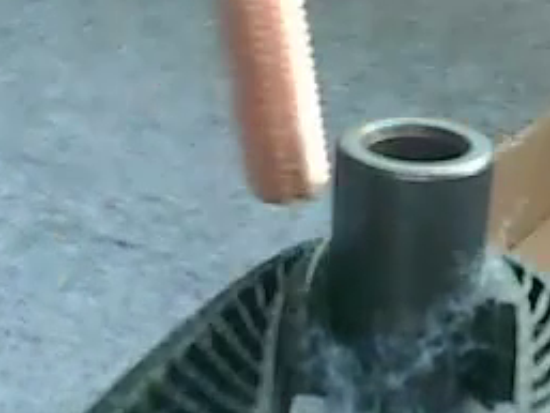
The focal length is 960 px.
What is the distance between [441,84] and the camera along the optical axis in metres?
0.44

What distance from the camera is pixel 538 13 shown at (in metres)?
0.51

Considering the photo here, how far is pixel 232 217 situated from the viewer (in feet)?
1.20

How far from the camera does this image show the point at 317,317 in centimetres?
11.8

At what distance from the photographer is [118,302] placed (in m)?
0.33

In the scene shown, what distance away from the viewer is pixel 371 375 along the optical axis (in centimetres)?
11.5

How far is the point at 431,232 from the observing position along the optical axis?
0.352 ft

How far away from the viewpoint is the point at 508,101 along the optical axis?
429 mm

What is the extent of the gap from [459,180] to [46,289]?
0.25 meters

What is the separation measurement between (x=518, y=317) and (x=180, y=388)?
3.8 cm

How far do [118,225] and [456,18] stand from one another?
0.23 metres

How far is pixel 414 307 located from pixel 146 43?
1.244ft

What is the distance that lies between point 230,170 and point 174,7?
15.1cm

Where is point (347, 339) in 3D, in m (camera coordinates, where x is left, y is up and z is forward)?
(-0.009, -0.015, 0.115)

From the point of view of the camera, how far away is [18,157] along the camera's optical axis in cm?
39.5

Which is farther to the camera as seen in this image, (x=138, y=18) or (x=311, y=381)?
(x=138, y=18)

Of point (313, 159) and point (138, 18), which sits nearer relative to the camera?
point (313, 159)

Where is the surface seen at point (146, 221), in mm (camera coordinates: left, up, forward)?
(45, -5, 363)

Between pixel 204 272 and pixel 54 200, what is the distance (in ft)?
0.23

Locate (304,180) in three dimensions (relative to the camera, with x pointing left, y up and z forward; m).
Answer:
(-0.003, 0.003, 0.116)
